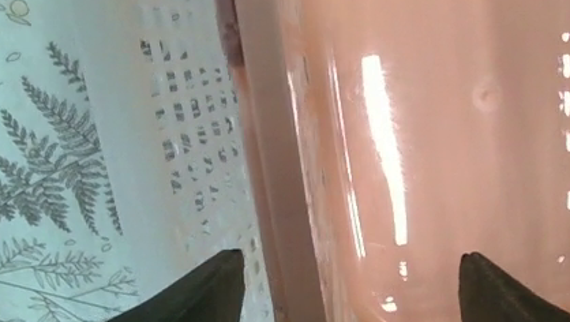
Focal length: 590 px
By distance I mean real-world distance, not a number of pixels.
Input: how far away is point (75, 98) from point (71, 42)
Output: 1.0 in.
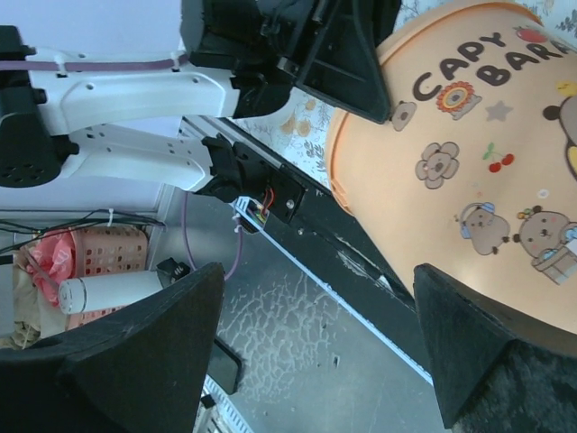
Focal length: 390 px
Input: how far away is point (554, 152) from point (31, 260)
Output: 37.7 in.
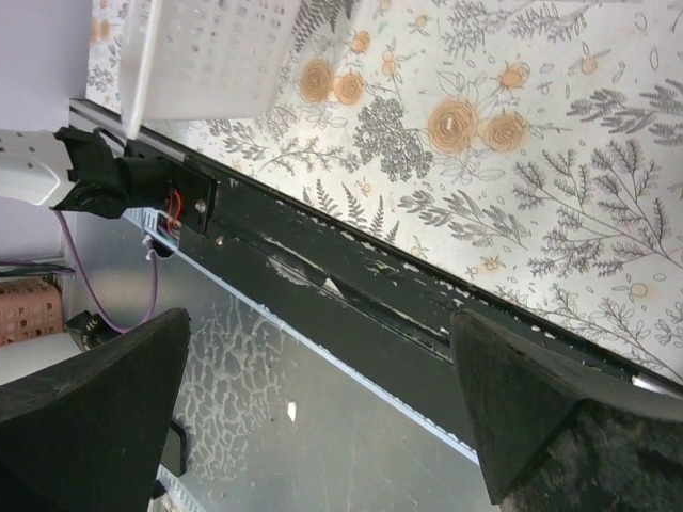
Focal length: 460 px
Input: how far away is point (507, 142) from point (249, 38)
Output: 7.9 in.
